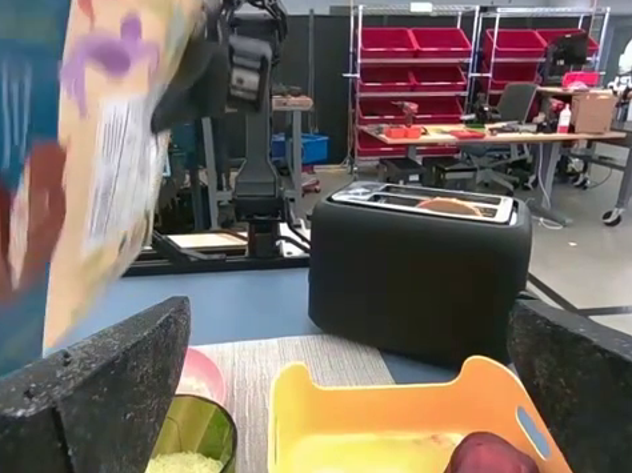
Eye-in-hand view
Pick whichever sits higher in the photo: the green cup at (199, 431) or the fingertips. the fingertips
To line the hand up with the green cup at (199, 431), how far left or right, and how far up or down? 8.0 centimeters left / 16.7 centimeters down
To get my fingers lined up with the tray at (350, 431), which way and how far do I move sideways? 3.1 centimeters right
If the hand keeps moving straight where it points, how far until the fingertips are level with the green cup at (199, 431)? approx. 12.8 centimeters
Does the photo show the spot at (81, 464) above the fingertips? no
